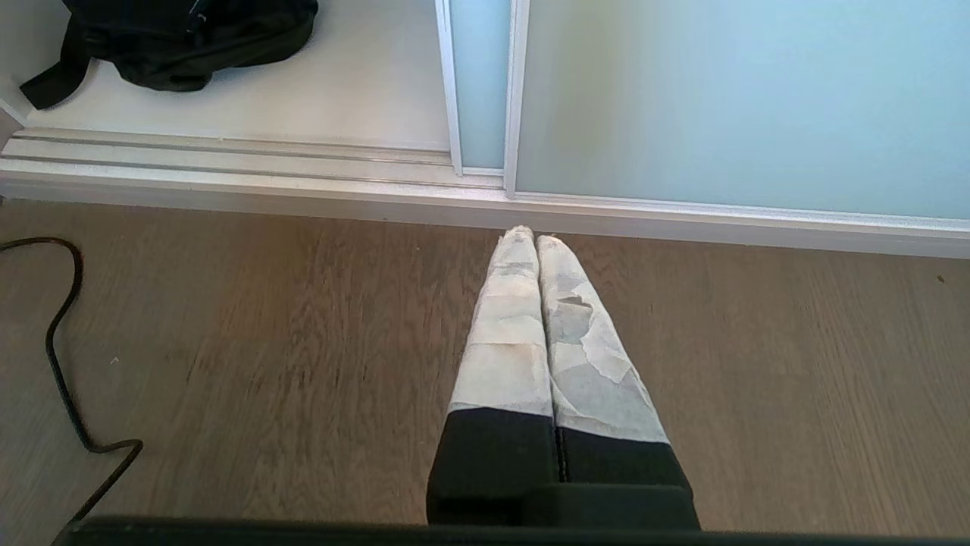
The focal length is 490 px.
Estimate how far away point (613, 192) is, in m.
0.752
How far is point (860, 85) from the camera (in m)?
0.550
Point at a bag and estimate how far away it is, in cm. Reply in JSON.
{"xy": [170, 40], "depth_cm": 80.9}
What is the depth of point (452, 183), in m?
0.798
